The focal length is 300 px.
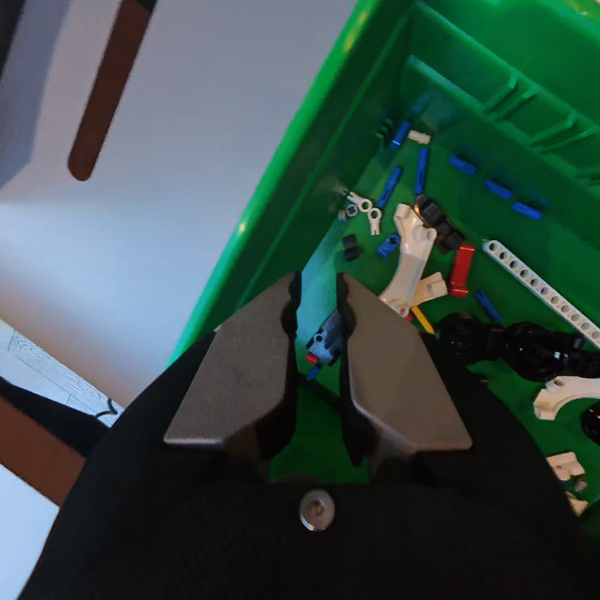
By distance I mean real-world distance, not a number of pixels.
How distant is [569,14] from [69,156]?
279mm

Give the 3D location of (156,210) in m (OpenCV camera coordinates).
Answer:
(-0.101, -0.064, 0.220)

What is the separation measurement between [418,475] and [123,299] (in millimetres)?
249

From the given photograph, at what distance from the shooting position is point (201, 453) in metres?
0.064

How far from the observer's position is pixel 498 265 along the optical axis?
0.568ft

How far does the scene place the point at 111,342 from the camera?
0.848ft

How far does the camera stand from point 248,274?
12.6 cm

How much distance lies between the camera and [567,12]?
69 mm

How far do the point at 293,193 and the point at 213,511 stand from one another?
3.94 inches

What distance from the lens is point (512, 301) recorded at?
176 millimetres

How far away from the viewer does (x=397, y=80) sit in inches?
5.04

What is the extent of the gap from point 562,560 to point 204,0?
0.272m

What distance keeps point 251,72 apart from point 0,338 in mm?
381

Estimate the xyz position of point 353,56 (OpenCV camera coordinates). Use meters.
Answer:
(0.016, -0.071, 0.086)

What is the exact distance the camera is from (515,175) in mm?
144

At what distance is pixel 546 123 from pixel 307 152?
0.290 ft

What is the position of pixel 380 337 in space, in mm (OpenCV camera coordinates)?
(25, 12, 91)

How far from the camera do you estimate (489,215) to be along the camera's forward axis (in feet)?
0.550
